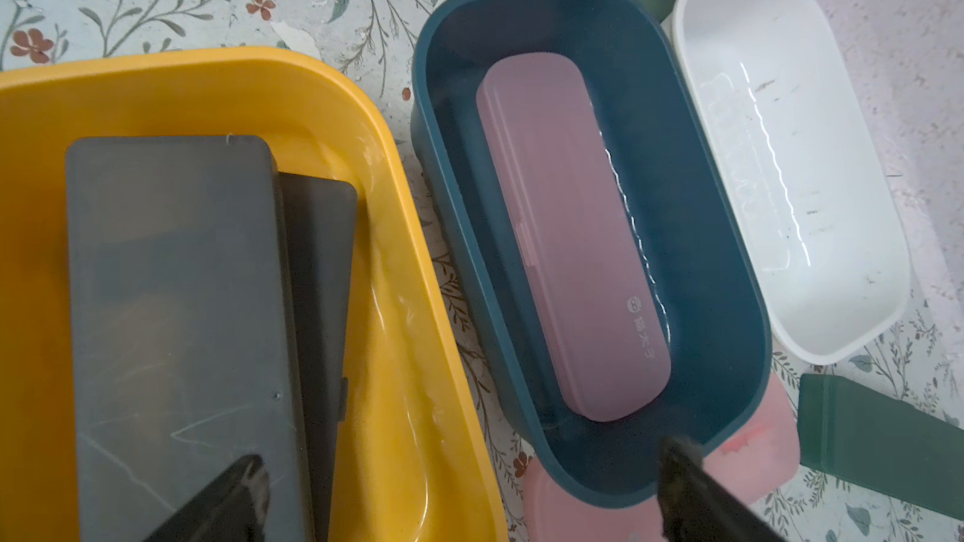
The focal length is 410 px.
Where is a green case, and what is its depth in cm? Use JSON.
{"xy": [869, 440], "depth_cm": 31.7}
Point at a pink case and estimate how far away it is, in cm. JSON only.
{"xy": [542, 132], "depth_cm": 25.6}
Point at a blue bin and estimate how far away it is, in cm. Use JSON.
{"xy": [574, 19], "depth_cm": 25.2}
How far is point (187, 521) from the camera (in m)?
0.07
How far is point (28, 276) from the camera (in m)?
0.17
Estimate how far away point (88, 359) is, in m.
0.14
